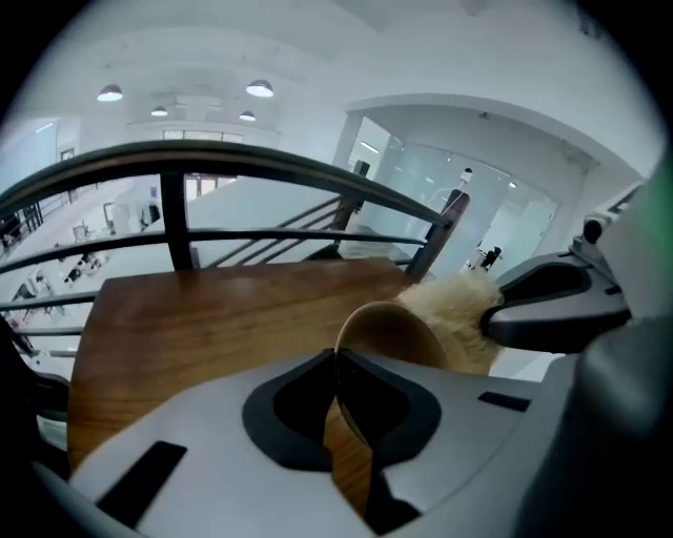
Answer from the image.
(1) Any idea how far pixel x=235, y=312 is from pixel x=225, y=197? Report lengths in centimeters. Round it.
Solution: approx 178 cm
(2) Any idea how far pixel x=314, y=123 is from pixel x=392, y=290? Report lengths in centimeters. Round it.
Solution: approx 421 cm
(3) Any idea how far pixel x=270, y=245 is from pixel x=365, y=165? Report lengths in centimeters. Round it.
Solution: approx 167 cm
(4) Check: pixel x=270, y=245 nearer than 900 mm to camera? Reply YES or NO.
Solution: NO
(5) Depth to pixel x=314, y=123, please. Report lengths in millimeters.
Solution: Roughly 2846 mm from the viewpoint.
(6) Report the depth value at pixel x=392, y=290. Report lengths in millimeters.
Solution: Maybe 525 mm.
